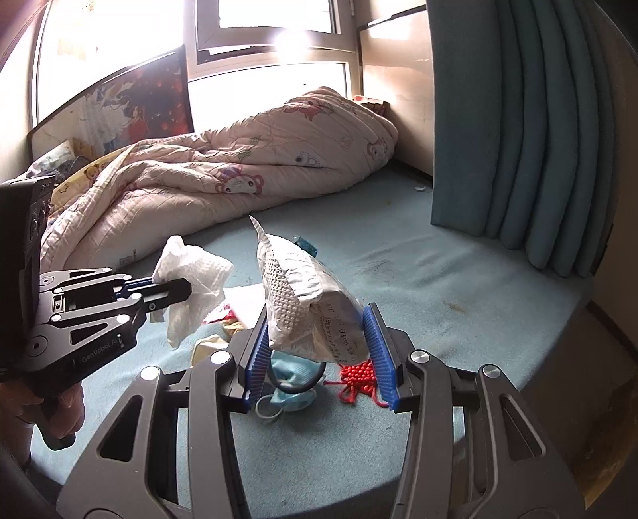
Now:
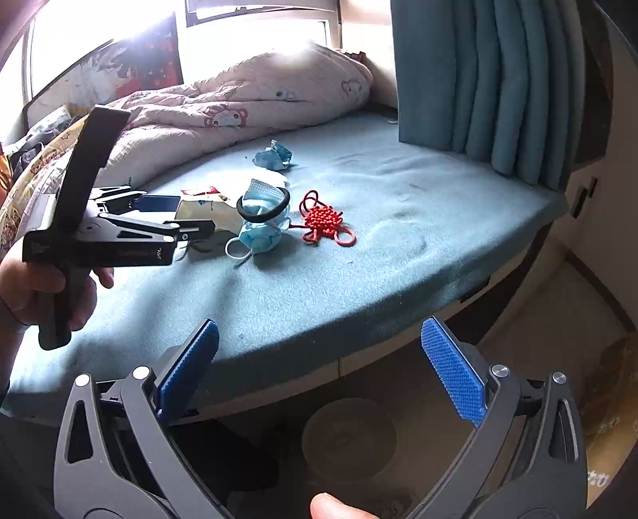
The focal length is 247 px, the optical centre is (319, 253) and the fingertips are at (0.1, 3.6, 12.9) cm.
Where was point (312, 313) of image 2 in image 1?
[352, 484]
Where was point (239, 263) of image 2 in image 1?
[272, 421]
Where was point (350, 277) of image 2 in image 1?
[388, 446]
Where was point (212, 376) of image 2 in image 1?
out of view
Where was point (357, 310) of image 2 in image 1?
[392, 479]
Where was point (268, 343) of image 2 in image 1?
[310, 509]
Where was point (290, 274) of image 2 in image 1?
[327, 441]
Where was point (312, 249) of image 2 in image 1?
[349, 410]
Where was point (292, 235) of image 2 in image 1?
[327, 389]
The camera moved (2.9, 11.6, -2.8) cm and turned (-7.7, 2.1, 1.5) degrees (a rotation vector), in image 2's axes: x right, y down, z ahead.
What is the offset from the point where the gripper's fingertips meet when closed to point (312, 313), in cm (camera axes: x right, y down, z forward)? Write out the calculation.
In image 1: (352, 484)
Lens distortion: too large to triangulate
Estimated depth ~ 17.8 cm
Right of the camera ~ -0.5 cm
Down from the camera ~ 4.5 cm
Offset = (right, down, depth) - fingertips = (-0.5, 4.5, 17.8) - (0.1, 3.6, 12.9) = (-0.6, 0.9, 4.9) cm
Would closing now pinch that exact spot? no
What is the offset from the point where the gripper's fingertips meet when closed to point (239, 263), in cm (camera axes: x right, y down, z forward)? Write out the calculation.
In image 1: (272, 421)
Lens distortion: too large to triangulate
Estimated depth ~ 22.5 cm
Right of the camera ~ -7.6 cm
Down from the camera ~ 1.0 cm
Offset = (right, down, depth) - fingertips = (-7.6, 1.0, 22.5) - (0.1, 3.6, 12.9) = (-7.7, -2.6, 9.6) cm
Would closing now pinch that exact spot? no
